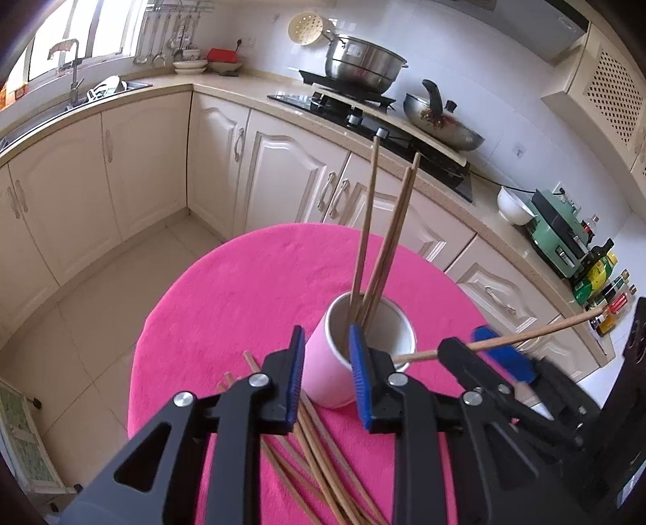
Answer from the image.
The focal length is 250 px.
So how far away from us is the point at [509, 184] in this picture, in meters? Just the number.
0.838
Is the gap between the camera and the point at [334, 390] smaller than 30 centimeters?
Yes
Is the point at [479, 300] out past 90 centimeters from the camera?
No
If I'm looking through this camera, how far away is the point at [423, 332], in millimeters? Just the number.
342
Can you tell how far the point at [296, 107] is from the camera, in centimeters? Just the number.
68.3
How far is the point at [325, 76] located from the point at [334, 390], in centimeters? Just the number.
87.5
